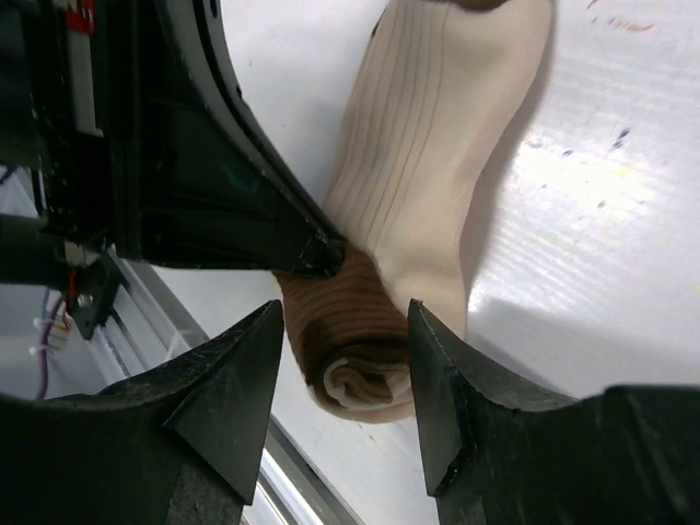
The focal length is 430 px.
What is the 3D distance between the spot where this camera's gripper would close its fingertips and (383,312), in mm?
23

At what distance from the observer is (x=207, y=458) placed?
78mm

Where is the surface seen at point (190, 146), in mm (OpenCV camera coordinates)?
(-61, -41, 155)

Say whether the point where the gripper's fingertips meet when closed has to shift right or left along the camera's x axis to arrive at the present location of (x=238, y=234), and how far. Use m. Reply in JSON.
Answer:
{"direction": "left", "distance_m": 0.043}

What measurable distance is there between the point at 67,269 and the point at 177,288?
16.3 cm

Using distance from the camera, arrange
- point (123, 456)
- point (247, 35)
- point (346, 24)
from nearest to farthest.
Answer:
point (123, 456)
point (346, 24)
point (247, 35)

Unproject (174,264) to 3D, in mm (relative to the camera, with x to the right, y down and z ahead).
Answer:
(-73, 2, 169)

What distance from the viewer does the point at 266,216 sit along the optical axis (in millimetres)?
170

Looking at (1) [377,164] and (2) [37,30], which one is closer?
(2) [37,30]

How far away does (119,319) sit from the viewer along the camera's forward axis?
1.149 feet

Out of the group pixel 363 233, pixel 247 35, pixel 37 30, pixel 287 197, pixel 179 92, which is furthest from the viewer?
pixel 247 35

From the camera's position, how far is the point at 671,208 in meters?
0.128

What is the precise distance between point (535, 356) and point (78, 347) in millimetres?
408

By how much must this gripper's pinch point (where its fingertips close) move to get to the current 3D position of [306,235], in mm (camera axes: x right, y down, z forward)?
(-16, -28, 26)

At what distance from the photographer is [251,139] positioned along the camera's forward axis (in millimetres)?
167

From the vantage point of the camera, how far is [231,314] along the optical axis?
25.9 cm

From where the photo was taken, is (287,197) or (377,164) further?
(377,164)

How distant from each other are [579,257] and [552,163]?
35 millimetres

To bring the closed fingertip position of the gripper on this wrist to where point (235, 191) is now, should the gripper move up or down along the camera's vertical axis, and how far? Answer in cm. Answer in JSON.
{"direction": "up", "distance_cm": 4.5}

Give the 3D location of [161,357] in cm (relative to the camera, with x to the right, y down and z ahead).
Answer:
(-13.9, 6.8, 30.1)

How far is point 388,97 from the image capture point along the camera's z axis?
192 millimetres

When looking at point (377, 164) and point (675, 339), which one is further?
point (377, 164)

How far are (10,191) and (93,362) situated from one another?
1.301 feet

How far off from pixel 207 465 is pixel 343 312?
8.9 centimetres

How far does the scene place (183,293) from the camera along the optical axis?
29.5 centimetres

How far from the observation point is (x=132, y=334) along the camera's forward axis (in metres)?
0.331

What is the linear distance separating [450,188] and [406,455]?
0.109 metres
